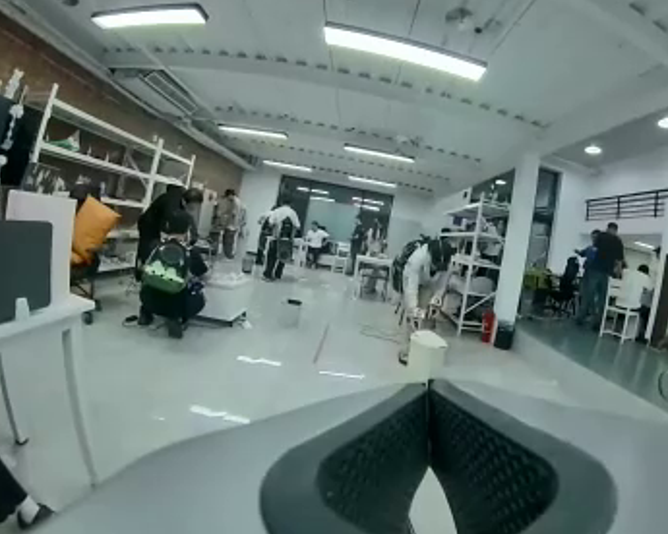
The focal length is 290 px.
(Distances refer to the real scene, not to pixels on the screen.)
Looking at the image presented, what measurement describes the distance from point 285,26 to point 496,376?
3830 millimetres

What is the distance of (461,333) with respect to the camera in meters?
3.710

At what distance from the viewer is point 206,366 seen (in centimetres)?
216.5

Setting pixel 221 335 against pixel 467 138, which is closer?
pixel 221 335

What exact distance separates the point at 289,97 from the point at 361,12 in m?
2.247

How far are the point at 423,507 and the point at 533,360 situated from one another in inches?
94.69

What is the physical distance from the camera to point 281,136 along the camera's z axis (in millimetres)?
4625

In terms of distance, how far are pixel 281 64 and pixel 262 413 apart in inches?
128.70

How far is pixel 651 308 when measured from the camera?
236.7cm

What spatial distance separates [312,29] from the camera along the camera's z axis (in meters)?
2.228

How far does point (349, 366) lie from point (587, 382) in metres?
2.093

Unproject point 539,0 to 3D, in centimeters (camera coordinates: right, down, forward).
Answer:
(118.1, -173.4, 110.8)

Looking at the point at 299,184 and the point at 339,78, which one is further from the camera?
the point at 299,184

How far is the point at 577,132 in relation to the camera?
82.73 inches

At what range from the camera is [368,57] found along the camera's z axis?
2.457 m

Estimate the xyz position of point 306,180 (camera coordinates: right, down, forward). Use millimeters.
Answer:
(-544, -1588, 5447)

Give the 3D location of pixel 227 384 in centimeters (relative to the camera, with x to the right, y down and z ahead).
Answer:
(-73.8, 78.2, 198.8)

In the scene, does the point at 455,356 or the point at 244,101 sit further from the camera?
the point at 244,101

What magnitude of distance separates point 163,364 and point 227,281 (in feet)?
3.834

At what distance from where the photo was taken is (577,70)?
154.9 centimetres

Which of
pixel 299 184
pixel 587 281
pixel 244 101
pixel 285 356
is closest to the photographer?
pixel 285 356

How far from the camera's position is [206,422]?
1.557 metres

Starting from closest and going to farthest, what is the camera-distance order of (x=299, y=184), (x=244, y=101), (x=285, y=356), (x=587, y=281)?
(x=285, y=356)
(x=587, y=281)
(x=244, y=101)
(x=299, y=184)
